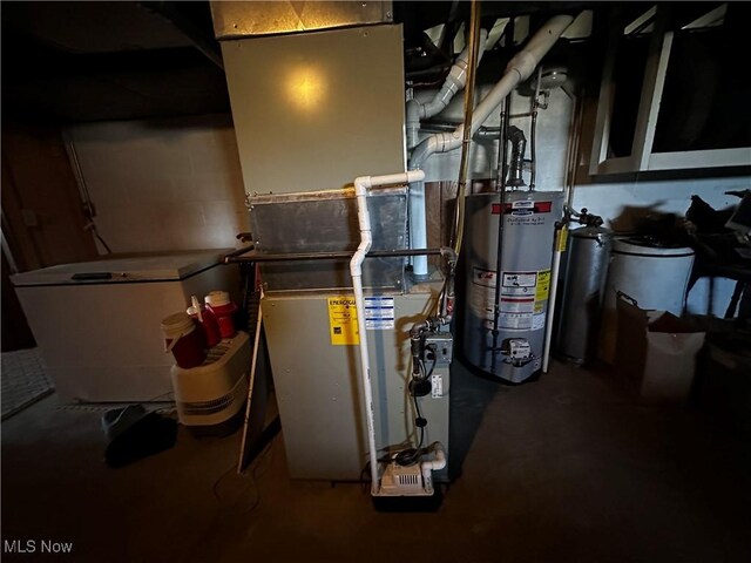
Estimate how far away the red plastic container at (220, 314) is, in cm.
168.9
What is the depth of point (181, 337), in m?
1.467
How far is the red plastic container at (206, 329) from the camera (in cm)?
162.8
